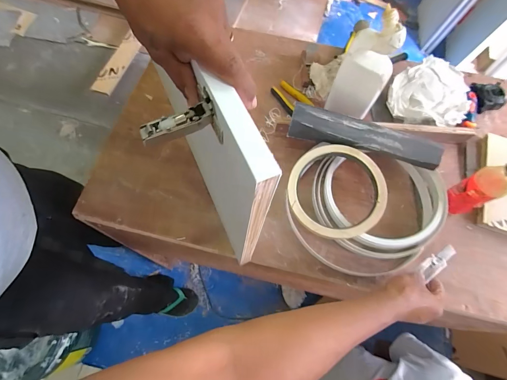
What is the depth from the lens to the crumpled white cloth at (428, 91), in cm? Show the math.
Opposite edges: (387, 91), (469, 90)
Actual span parallel to the image plane ~ 18.9 cm
Span in the image = sqrt((469 - 387)**2 + (91 - 90)**2) = 82 px
Focal length ~ 280 px
Distance from the camera = focal length * actual span / span in the image = 280 * 18.9 / 82 = 64.5 cm
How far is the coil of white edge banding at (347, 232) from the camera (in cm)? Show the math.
Opposite edges: (286, 209), (448, 209)
Actual span parallel to the image plane ~ 31.6 cm
Span in the image = 448 - 286 = 162 px
Distance from the camera = focal length * actual span / span in the image = 280 * 31.6 / 162 = 54.6 cm
